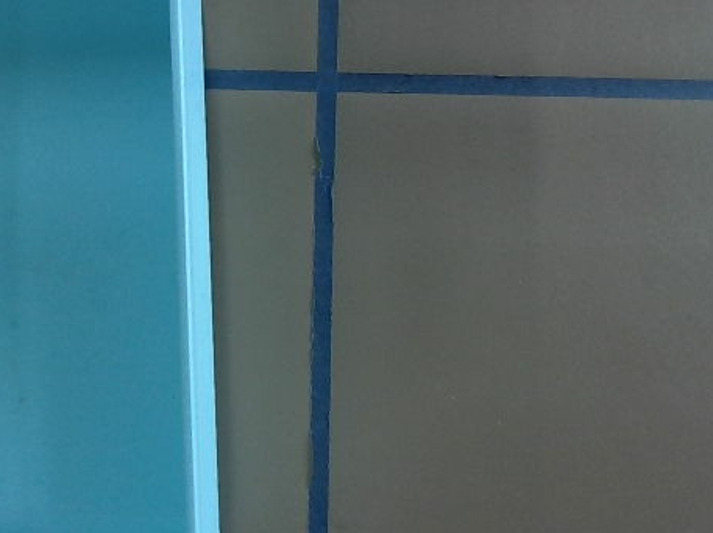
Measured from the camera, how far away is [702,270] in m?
0.382

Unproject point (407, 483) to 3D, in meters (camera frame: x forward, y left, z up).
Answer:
(0.380, -0.027, -0.113)

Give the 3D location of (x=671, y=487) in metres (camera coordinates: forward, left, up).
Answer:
(0.386, -0.165, -0.116)

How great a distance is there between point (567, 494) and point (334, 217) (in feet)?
0.620

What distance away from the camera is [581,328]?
0.381m

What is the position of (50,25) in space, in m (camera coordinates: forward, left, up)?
(0.361, 0.156, 0.123)

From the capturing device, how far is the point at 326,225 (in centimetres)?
37.3

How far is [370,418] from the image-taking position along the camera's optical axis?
378 millimetres

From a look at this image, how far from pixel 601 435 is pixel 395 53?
0.744ft

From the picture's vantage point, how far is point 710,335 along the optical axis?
1.259ft

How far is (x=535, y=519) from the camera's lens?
38.4cm

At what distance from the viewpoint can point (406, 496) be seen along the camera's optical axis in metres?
0.380

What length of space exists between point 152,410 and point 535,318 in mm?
203

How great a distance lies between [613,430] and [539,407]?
4.1 cm

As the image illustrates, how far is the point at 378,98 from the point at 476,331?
0.431 ft

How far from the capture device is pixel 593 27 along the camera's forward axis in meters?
0.375

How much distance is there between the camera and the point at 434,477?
0.381 meters

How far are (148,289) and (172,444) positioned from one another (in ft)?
0.264
